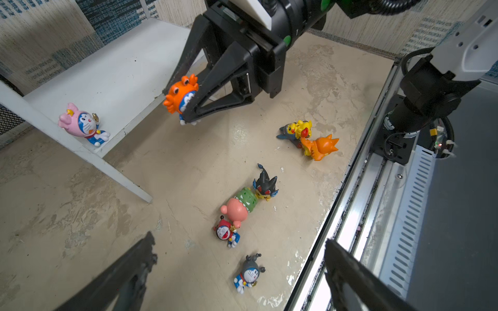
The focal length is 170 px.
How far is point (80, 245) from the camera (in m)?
0.320
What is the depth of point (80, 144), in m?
0.198
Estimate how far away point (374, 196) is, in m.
0.342
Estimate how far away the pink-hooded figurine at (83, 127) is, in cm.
19.1
